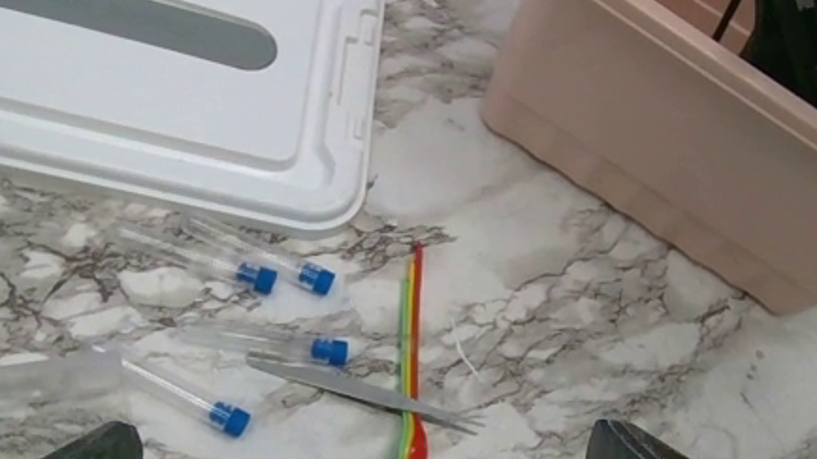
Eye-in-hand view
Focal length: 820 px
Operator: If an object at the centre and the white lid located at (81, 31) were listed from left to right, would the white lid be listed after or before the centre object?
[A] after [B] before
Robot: [B] before
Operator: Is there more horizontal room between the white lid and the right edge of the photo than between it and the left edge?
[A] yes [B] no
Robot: [A] yes
